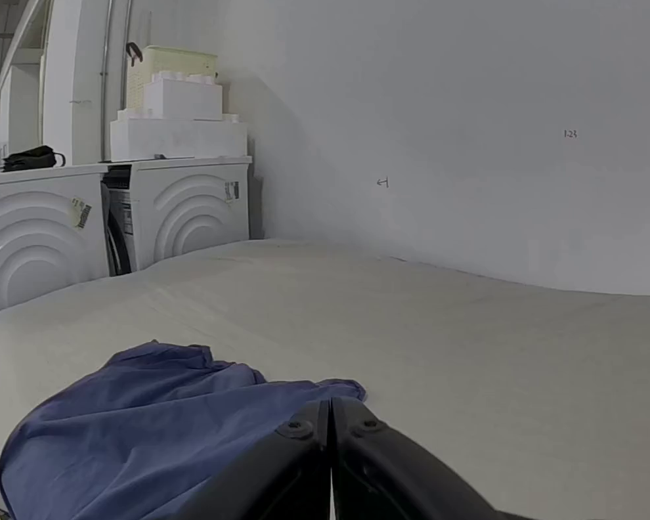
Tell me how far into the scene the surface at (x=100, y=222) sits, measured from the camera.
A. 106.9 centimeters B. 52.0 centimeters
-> A
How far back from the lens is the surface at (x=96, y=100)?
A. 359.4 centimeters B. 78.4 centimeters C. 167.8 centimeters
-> C
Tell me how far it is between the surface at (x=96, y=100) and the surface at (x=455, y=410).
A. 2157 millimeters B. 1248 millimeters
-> A
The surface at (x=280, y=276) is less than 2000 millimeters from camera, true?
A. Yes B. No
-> A
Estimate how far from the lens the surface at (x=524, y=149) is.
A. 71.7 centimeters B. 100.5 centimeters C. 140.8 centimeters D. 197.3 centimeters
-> B
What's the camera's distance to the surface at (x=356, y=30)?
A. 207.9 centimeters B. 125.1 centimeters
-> B
